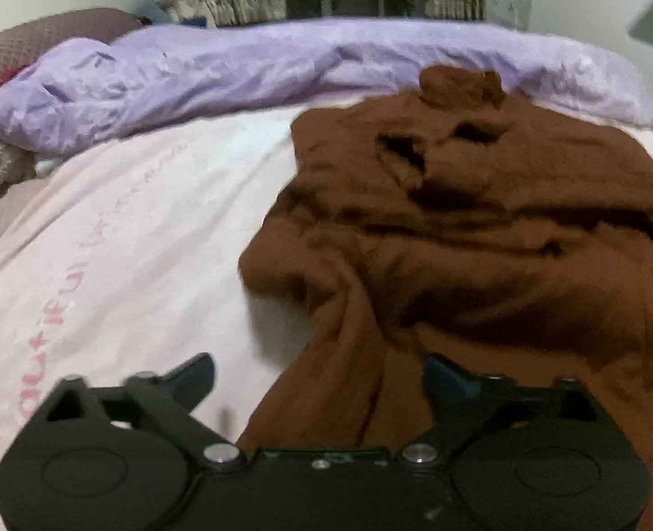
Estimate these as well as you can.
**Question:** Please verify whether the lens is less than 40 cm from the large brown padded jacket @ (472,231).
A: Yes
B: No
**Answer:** A

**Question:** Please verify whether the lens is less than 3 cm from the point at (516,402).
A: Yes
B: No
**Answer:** B

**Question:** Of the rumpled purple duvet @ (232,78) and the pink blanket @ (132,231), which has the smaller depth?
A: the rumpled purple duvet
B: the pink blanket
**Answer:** B

